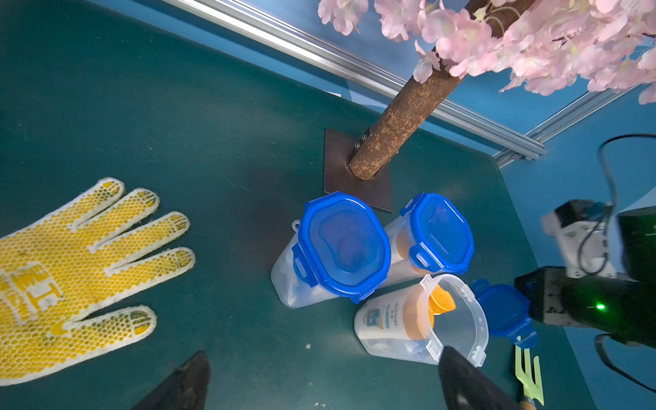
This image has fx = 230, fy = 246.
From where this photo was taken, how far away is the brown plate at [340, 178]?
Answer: approx. 40.0cm
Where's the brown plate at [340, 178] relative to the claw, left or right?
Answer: right
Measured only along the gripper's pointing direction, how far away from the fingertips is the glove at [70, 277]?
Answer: approx. 11.0cm
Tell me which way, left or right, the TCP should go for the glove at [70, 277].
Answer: left
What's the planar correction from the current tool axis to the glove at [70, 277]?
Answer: left 23.8cm, down 5.1cm
